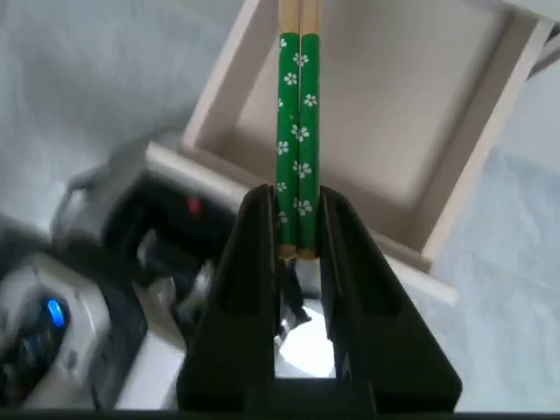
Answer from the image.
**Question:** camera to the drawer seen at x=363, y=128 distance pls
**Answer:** 23.3 inches

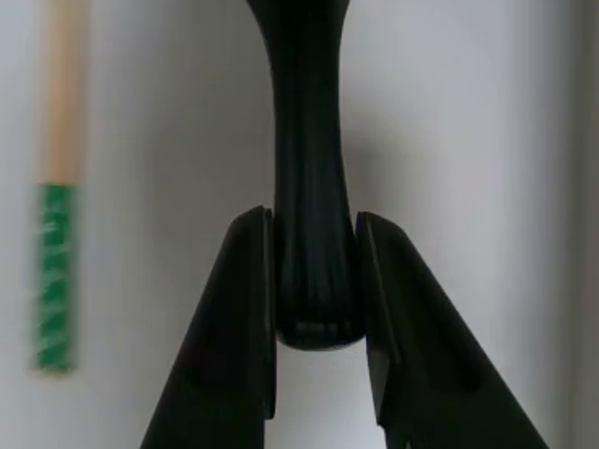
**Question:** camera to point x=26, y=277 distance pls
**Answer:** 7.7 inches

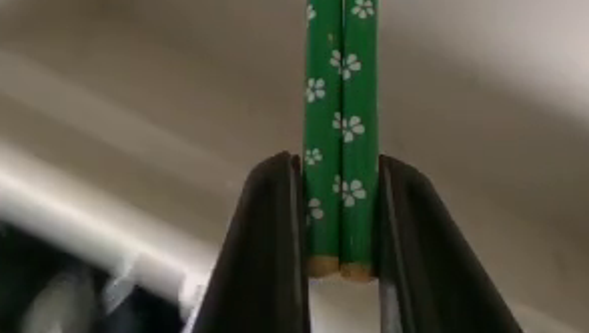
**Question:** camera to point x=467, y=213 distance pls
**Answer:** 13.8 inches

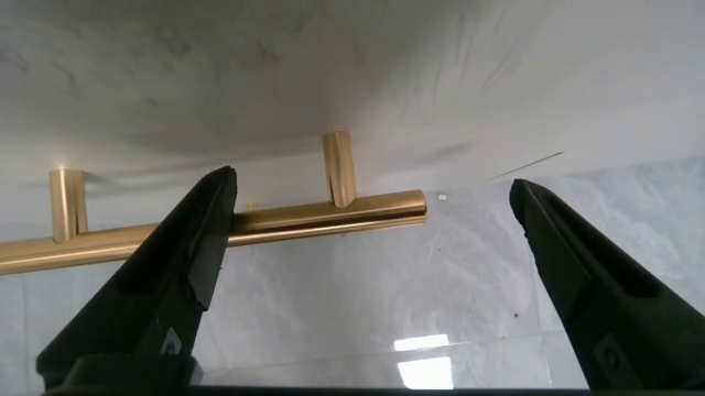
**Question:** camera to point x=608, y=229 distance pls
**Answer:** 18.8 inches

